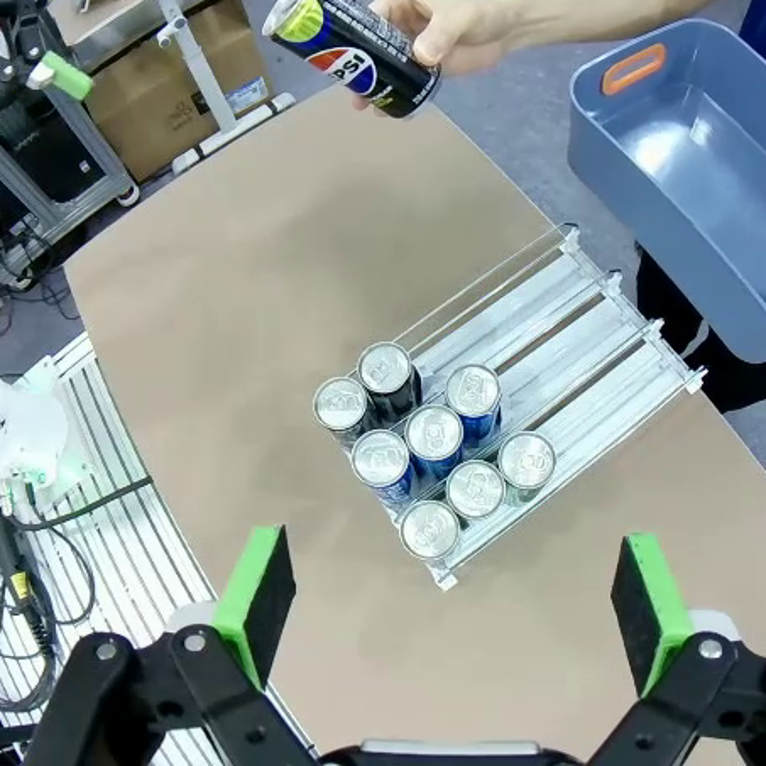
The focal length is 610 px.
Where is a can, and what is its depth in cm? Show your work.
Location: (379, 454)
Edge pixels: (368, 486), (406, 447)
Apparent span = sqrt((406 - 368)^2 + (486 - 447)^2) = 54 px
Physical span: about 4.7 cm
Depth = focal length * physical span / apparent span = 610 * 4.7 / 54 = 53.1 cm
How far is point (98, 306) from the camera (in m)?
0.758
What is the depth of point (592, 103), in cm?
48.7
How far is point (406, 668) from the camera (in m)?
0.596
